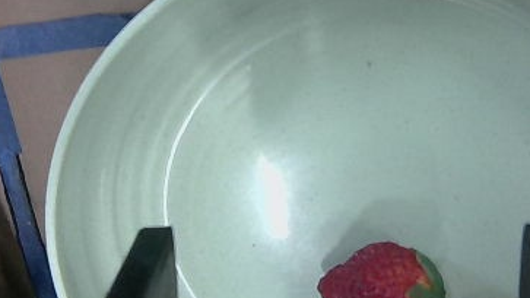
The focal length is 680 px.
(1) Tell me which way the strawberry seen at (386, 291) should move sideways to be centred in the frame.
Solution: left
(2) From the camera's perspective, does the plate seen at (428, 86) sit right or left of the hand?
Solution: right
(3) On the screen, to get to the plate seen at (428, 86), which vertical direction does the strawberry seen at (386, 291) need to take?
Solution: up
